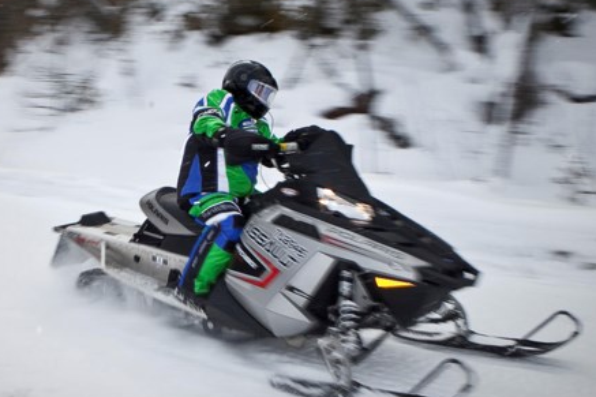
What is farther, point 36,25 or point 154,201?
point 36,25

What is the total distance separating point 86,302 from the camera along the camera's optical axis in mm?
5084

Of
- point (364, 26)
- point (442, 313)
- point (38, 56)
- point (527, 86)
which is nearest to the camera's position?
point (442, 313)

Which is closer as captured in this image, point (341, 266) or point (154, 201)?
point (341, 266)

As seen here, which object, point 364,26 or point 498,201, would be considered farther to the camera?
point 364,26

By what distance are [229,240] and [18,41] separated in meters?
12.5

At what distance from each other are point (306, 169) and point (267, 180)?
508cm

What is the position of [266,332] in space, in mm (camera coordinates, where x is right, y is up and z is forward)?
(-178, -719, 4025)

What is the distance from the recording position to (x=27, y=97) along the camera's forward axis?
1301cm

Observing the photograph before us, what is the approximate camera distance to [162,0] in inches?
528

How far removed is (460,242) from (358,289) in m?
2.80

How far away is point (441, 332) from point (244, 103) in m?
1.72

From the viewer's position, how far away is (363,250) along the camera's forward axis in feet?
11.9

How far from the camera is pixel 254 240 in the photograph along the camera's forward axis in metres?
4.04

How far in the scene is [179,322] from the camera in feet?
15.4

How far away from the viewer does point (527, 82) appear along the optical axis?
923cm

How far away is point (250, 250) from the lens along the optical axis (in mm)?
4059

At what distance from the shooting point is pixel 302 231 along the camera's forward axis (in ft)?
12.6

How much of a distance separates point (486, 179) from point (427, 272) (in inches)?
194

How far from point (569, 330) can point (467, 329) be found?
0.85 m

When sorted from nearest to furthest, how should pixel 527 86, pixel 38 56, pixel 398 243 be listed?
1. pixel 398 243
2. pixel 527 86
3. pixel 38 56

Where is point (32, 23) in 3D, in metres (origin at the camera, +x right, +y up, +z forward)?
(-5.54, 3.63, 14.90)

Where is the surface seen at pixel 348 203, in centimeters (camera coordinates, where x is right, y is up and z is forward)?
(24, -3, 373)
